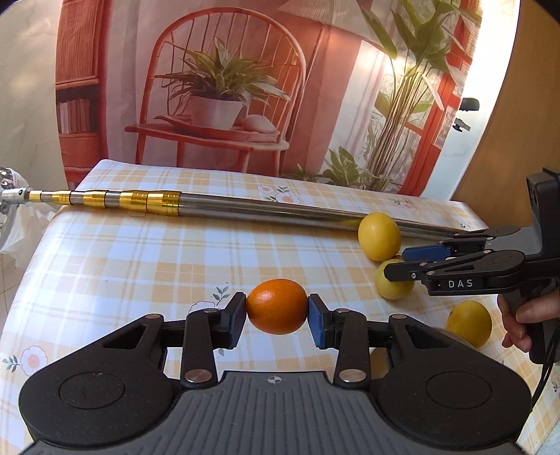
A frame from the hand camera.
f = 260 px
Query: Depth of point column 422, row 274 from the viewer? Round it.
Result: about 8 inches
Query: What's the range from the camera to point column 255, row 300? Round it.
Result: about 6 inches
Query: How much distance separates the camera from point column 191, row 152? Round it.
Result: about 27 inches
Query: From the camera, how far is point column 432, row 165? Round it.
Result: about 29 inches
